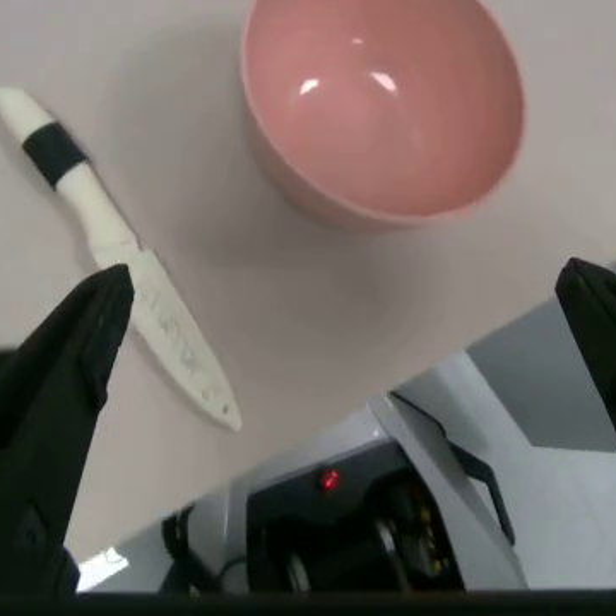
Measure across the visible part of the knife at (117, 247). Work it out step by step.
Real size ≈ 21.1 cm
Edge pixels: (16, 87), (233, 430)
Size in the image = sqrt((233 - 16)^2 + (430 - 87)^2) = 406 px
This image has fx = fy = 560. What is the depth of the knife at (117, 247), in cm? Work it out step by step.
Depth = focal length * real size / size in the image = 560 * 21.1 / 406 = 29.1 cm
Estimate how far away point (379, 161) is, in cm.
34.9
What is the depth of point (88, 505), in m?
0.27
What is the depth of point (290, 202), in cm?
33.0
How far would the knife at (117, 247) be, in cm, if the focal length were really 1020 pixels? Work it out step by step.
Depth = focal length * real size / size in the image = 1020 * 21.1 / 406 = 53.0 cm
